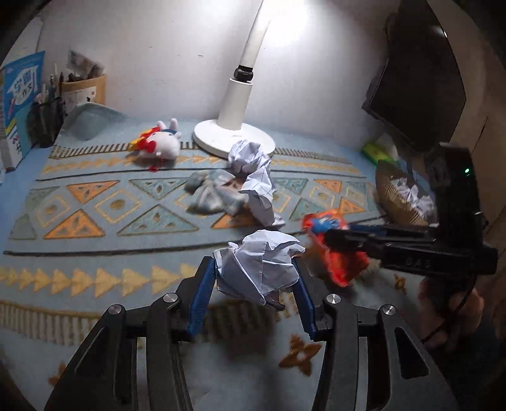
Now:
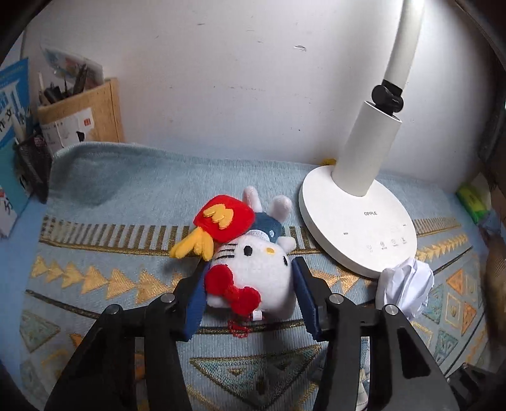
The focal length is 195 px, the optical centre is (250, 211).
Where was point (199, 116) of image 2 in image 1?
[145, 96]
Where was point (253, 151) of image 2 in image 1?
[174, 115]
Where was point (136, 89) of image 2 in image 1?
[114, 81]
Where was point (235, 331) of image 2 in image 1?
[151, 170]
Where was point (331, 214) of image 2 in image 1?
[209, 134]
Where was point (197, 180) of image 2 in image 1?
[142, 128]
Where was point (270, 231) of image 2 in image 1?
[171, 132]
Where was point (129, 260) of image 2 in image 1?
[106, 155]
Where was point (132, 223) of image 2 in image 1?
[108, 144]
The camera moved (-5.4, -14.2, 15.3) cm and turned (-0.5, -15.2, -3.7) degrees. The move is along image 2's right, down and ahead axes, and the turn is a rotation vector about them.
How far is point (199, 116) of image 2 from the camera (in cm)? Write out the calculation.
Match in image 1: (145, 96)
Lens distortion: too large to triangulate
Depth by eye ≈ 19.0 cm
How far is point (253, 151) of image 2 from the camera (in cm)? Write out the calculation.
Match in image 1: (174, 115)
Lens distortion: too large to triangulate
Depth by eye ≈ 23.0 cm
